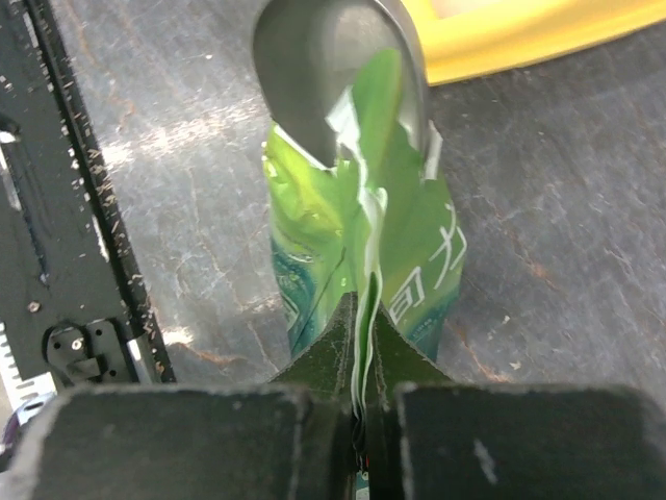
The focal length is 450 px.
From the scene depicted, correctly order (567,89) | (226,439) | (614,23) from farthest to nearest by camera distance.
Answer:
(567,89) > (614,23) > (226,439)

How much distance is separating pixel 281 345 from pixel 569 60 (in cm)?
39.8

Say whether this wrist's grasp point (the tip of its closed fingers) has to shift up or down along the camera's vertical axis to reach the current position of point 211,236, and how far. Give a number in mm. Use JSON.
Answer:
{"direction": "up", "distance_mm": 30}

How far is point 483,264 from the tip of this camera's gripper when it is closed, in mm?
314

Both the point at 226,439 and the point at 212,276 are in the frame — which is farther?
the point at 212,276

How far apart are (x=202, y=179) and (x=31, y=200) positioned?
0.160 m

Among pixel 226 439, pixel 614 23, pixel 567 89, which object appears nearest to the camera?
pixel 226 439

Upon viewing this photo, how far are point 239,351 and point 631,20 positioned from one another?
0.443 meters

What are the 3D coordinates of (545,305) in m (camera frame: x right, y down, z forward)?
(0.213, 0.056, 0.430)

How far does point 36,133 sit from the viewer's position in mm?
440

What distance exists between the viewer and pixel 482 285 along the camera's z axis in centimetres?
43.2

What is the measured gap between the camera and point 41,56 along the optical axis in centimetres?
43.9

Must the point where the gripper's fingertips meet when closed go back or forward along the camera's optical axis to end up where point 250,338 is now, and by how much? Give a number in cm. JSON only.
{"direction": "forward", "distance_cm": 29.2}

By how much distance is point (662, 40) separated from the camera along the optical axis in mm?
419

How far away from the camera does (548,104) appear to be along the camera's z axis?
0.425m

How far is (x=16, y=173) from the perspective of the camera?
0.441m

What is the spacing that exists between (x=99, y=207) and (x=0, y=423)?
0.738ft

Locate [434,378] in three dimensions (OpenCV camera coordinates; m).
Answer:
(0.018, 0.023, 0.079)

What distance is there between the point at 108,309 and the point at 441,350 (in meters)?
0.323

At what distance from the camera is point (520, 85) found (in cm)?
42.5

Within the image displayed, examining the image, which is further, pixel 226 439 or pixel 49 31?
pixel 49 31

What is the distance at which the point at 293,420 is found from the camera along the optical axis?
36mm

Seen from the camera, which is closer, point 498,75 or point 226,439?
point 226,439

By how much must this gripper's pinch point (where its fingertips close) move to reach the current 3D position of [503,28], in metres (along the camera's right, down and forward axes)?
(0.116, -0.181, 0.170)

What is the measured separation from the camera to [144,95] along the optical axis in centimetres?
43.7

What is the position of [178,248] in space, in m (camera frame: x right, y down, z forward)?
(-0.146, -0.001, 0.440)

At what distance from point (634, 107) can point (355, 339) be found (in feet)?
1.523
